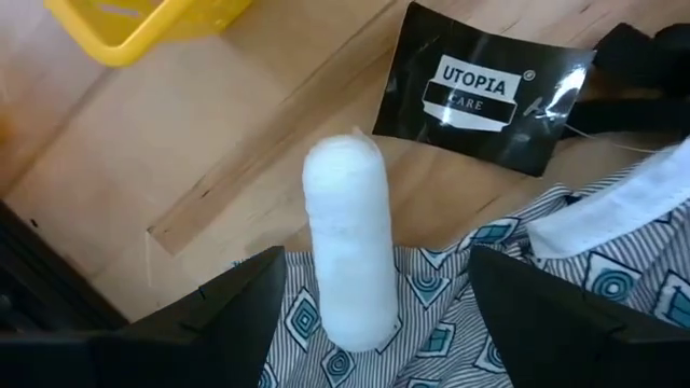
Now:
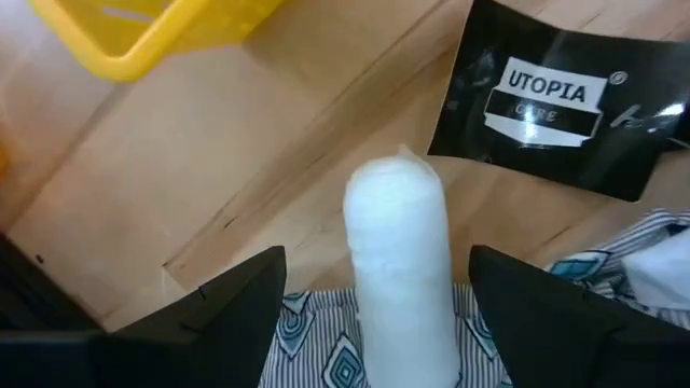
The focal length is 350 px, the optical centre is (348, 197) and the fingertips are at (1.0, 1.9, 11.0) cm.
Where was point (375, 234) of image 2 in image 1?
[327, 199]
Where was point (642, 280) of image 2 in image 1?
[536, 238]
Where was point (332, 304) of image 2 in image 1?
[295, 263]
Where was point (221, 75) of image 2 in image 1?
[201, 63]
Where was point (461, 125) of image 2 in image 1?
[402, 110]
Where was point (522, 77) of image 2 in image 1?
[454, 71]
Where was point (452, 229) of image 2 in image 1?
[394, 196]
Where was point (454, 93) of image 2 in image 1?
[394, 83]
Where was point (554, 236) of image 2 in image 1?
[484, 206]
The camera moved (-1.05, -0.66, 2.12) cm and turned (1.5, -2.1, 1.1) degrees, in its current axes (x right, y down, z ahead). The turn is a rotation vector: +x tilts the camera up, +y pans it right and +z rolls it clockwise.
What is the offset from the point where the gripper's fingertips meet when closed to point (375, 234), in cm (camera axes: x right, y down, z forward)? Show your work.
In image 1: (327, 199)
Lens distortion: small
With the camera's turn undone = (327, 199) rotated by (-1.5, 2.1, -1.1) degrees = (340, 208)
Shift in x = 340 - 375 = -35 px
Pixels from centre = 340 - 348 = -8 px
Depth = (focal length * move right - pixels from centre * move ahead) / shift = (350 * (-1.05) - (-8) * 2.12) / (-35) = (-367.5 - (-16.96)) / (-35) = -350.54 / (-35) = 10.0 cm
Right of the camera = (x - centre x) * depth / focal length = (375 - 348) * 10.0 / 350 = 0.8 cm
Down from the camera = (y - centre y) * depth / focal length = (234 - 197) * 10.0 / 350 = 1.1 cm
Offset = (right, down, depth) - fingertips = (0.8, 1.1, 10.0) - (1.0, 1.9, 11.0) = (-0.2, -0.8, -1.0) cm
Would the fingertips close on that exact spot? maybe
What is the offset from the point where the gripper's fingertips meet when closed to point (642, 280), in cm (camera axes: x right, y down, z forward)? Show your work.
In image 1: (536, 238)
Lens distortion: small
With the camera's turn undone = (536, 238) rotated by (-1.5, 2.1, -1.1) degrees = (554, 244)
Shift in x = 554 - 642 = -88 px
Pixels from centre = 554 - 348 = 206 px
Depth = (focal length * move right - pixels from centre * move ahead) / shift = (350 * (-1.05) - 206 * 2.12) / (-88) = (-367.5 - 436.72) / (-88) = -804.22 / (-88) = 9.1 cm
Right of the camera = (x - centre x) * depth / focal length = (642 - 348) * 9.1 / 350 = 7.6 cm
Down from the camera = (y - centre y) * depth / focal length = (280 - 197) * 9.1 / 350 = 2.2 cm
Offset = (right, down, depth) - fingertips = (7.6, 2.2, 9.1) - (1.0, 1.9, 11.0) = (6.6, 0.3, -1.9) cm
Would the fingertips close on that exact spot? no
